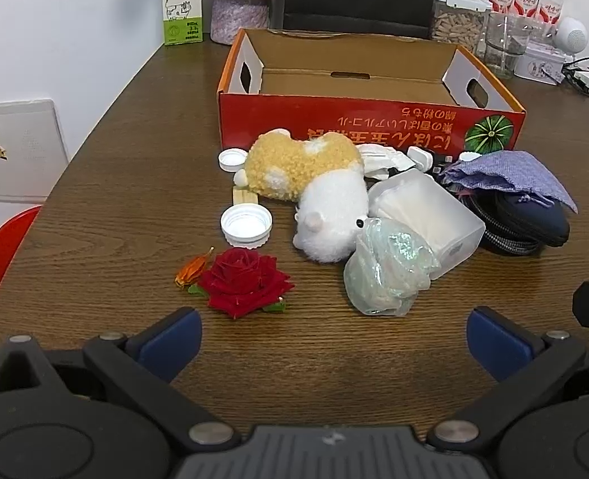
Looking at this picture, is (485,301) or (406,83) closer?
(485,301)

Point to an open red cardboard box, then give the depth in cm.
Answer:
(373, 118), 39.9 cm

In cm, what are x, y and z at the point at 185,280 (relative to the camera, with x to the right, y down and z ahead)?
(-8.1, 3.0, 30.1)

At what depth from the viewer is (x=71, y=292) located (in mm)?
297

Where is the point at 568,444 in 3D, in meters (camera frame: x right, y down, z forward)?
(0.042, 0.033, 0.050)

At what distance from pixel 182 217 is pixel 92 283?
0.101 m

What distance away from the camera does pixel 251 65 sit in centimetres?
52.3

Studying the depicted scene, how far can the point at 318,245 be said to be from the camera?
0.309 m

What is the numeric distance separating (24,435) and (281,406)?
0.207 metres

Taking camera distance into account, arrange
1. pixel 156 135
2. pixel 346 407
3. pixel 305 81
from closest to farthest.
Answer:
pixel 346 407 < pixel 156 135 < pixel 305 81

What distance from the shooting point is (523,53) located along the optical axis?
2.084ft

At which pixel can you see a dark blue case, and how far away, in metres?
[530,219], 0.299 metres

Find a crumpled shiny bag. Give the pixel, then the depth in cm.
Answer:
[387,272], 26.4 cm

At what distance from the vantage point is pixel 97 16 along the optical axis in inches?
28.96

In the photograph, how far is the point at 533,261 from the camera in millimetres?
336

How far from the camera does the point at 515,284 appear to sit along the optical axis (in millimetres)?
317

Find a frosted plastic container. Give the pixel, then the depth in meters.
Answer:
(429, 213), 0.321 meters

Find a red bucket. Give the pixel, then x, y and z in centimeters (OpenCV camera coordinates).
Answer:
(5, 247), at (-83.1, 4.0, 99.5)

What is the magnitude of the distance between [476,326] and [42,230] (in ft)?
1.205

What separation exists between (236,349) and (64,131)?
0.930 m

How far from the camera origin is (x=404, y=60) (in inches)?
22.61

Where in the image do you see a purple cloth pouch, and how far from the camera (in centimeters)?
[507, 177], 30.6 centimeters
